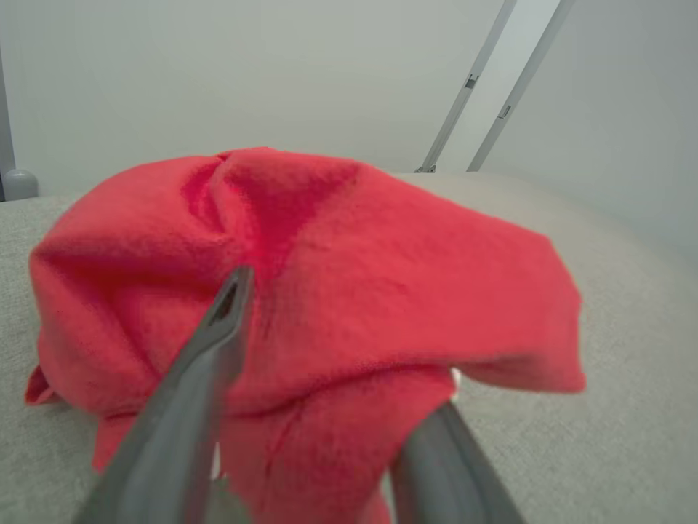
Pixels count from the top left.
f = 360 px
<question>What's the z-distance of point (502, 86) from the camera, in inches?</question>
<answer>38.5 in</answer>
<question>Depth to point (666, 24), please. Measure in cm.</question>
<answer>72.2 cm</answer>
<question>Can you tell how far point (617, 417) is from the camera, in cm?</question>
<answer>23.3 cm</answer>
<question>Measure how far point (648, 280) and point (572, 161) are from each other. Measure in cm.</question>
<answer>49.3 cm</answer>
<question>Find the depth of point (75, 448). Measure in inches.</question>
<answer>4.6 in</answer>
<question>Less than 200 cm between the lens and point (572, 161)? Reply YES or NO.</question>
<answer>YES</answer>
